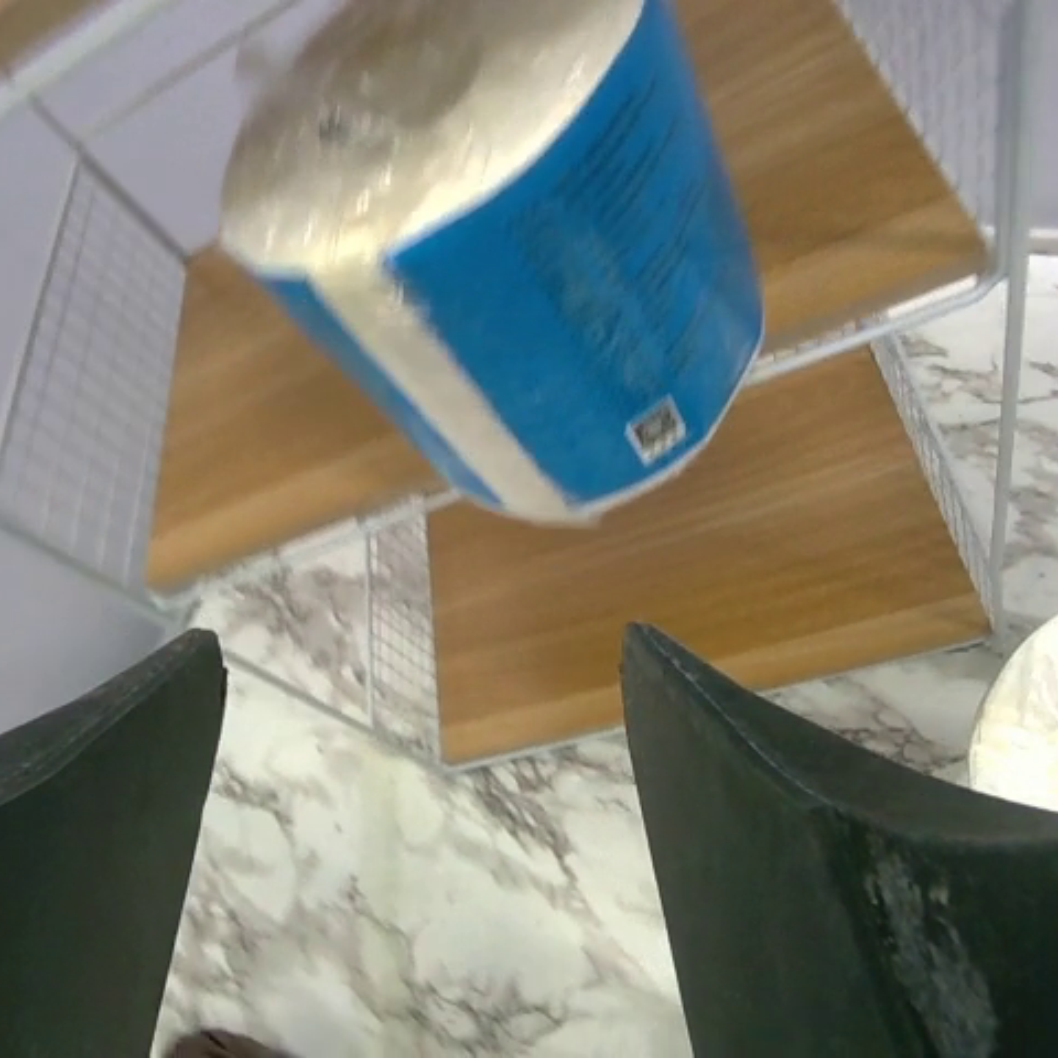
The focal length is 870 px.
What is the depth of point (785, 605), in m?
0.447
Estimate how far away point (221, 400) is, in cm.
35.4
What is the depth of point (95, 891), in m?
0.096
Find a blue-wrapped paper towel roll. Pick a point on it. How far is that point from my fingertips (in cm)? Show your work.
Where the fingertips would meet: pixel (417, 648), depth ~ 14.9 cm
Blue-wrapped paper towel roll: pixel (479, 192), depth ~ 15.7 cm
Ahead = object depth - fingertip depth = 15.7 - 14.9 = 0.8 cm
Right of the fingertips ~ 1.1 cm
Down from the fingertips ~ -8.2 cm
Distance = sqrt(ahead**2 + right**2 + down**2) = sqrt(0.8**2 + 1.1**2 + (-8.2)**2) = 8.3 cm
